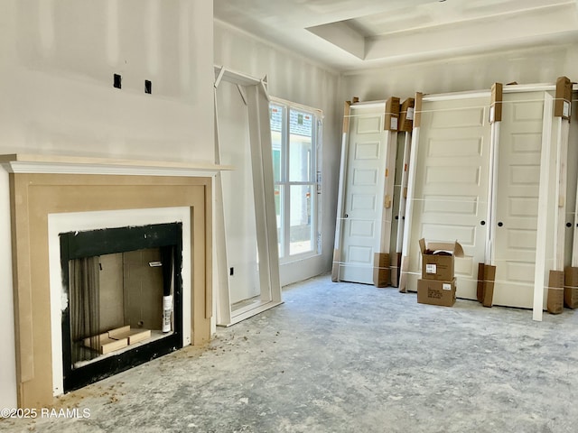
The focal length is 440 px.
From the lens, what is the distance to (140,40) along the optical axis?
3.07 meters

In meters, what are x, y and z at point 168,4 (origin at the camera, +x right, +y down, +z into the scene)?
(-0.90, -1.58, 3.26)

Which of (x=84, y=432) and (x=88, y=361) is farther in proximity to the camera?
(x=88, y=361)

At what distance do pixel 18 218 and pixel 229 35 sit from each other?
304cm

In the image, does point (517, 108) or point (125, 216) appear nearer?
point (125, 216)

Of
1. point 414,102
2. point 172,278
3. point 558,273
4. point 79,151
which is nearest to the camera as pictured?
point 79,151

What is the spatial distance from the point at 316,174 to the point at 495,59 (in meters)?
2.66

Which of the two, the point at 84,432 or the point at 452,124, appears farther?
the point at 452,124

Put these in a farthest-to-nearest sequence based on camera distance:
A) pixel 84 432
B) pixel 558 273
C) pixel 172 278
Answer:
1. pixel 558 273
2. pixel 172 278
3. pixel 84 432

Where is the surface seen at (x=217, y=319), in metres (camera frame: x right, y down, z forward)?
(-0.67, 0.96, 4.07)

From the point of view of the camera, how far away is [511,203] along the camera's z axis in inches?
193

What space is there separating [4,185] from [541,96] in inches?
200

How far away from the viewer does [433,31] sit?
213 inches

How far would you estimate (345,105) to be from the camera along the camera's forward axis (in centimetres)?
602

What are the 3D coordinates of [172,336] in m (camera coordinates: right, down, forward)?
(-0.90, 0.93, 3.40)

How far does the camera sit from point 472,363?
3219 millimetres

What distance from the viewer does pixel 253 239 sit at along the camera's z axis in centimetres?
504

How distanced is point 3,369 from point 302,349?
2.00 metres

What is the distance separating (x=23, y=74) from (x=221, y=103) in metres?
2.27

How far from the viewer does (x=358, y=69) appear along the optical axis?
6.33m

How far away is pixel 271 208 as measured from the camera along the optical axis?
4.75 metres

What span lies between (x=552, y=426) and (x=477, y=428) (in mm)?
415

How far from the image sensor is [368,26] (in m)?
5.43
